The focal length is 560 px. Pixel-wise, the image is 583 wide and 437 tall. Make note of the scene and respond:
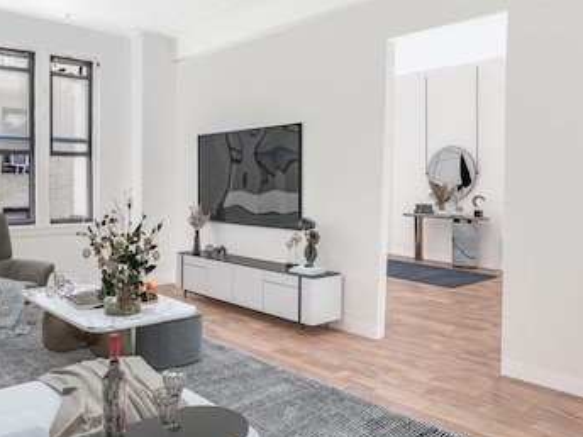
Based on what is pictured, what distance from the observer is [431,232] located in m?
8.83

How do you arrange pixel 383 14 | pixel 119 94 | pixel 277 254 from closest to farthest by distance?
pixel 383 14 < pixel 277 254 < pixel 119 94

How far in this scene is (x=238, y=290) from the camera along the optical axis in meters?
5.39

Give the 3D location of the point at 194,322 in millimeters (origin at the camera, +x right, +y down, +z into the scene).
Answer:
(-706, 746, 4021)

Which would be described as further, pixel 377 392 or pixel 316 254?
pixel 316 254

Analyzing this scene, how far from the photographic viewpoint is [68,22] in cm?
607

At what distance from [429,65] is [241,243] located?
15.6ft

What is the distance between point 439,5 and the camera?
409 cm

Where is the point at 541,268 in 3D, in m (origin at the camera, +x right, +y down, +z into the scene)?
(1.62, 0.32, 3.73)

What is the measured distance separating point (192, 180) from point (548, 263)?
13.4 feet

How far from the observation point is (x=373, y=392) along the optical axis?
140 inches

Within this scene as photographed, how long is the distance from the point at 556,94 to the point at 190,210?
4171 mm

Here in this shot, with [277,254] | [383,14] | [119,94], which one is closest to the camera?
[383,14]

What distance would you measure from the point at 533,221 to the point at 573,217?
255mm

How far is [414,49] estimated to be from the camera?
8436 millimetres

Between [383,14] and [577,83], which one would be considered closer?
[577,83]

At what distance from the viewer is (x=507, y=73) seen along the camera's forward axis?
380 cm

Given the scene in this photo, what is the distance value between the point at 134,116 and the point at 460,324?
430 centimetres

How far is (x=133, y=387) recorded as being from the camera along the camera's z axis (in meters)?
2.19

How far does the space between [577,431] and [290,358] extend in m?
1.89

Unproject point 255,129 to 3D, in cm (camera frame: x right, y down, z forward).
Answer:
(-37, -91, 560)

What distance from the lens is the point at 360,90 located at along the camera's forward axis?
15.4 ft

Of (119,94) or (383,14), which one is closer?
(383,14)
